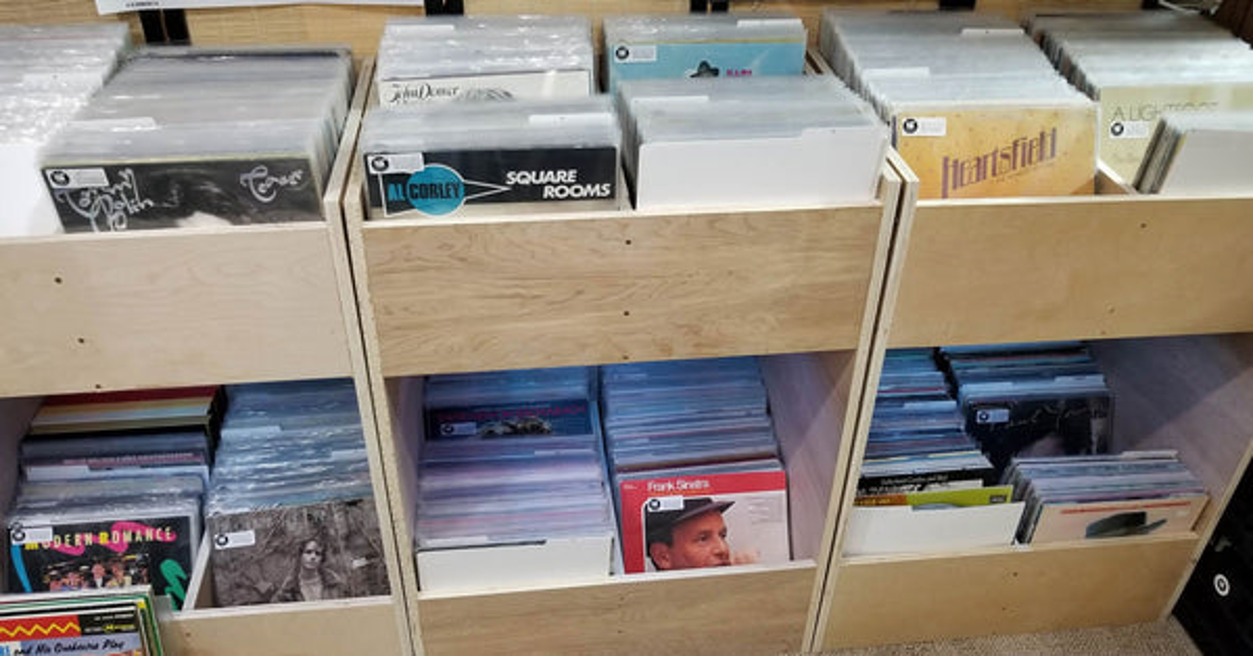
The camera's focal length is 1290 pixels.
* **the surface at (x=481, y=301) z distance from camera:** 5.8 feet
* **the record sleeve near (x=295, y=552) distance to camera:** 7.1 feet
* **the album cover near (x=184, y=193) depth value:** 5.5 feet
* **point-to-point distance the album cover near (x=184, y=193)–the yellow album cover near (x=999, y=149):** 3.7 feet
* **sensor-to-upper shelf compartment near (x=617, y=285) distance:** 5.8 feet
